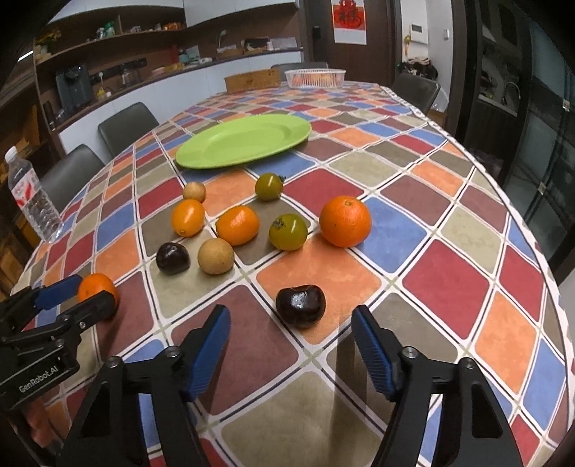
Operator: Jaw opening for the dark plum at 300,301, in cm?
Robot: 2.8 centimetres
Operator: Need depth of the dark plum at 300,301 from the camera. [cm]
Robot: 12.0 centimetres
